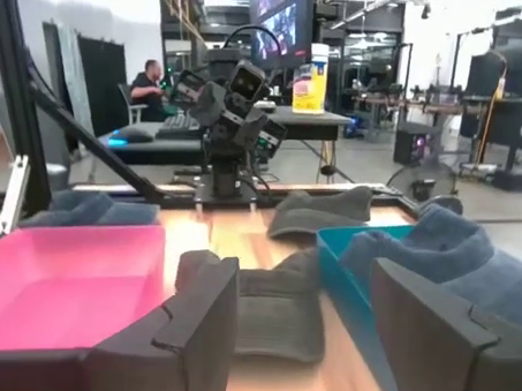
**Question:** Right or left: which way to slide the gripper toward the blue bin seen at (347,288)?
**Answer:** The answer is right.

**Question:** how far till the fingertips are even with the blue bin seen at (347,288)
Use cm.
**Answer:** About 23.0 cm.

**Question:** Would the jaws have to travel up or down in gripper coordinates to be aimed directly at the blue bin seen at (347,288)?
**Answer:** You'd move down.

